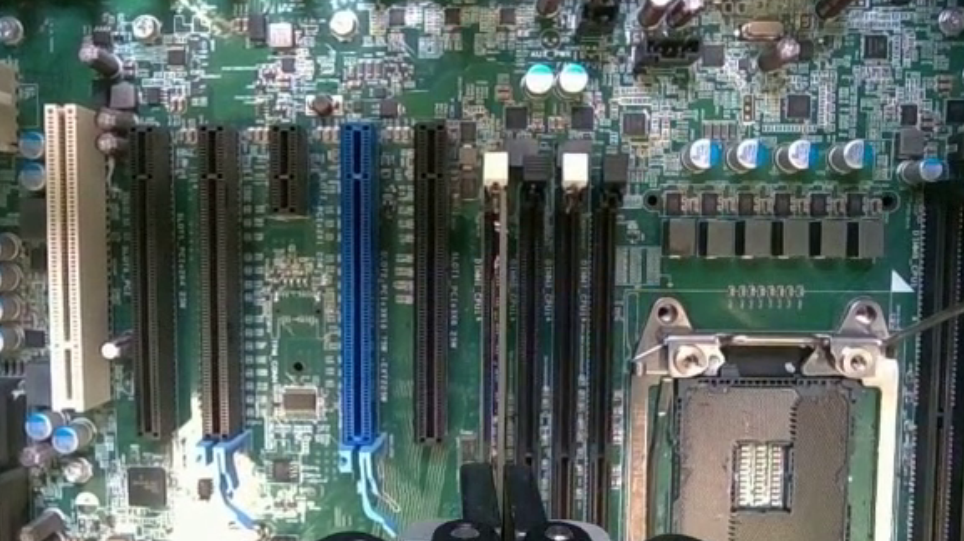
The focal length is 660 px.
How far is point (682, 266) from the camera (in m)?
0.187
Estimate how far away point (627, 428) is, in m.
0.189
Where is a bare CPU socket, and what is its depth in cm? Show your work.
Location: (762, 463)
Opposite edges: (675, 469), (848, 474)
Span in the image = √((848 − 675)² + (474 − 469)²) = 173 px
Real span ≈ 5.0 cm
Depth = focal length × real span / span in the image = 660 × 5.0 / 173 = 19.1 cm
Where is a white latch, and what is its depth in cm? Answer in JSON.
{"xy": [495, 164], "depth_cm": 17.0}
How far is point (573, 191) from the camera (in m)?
0.173
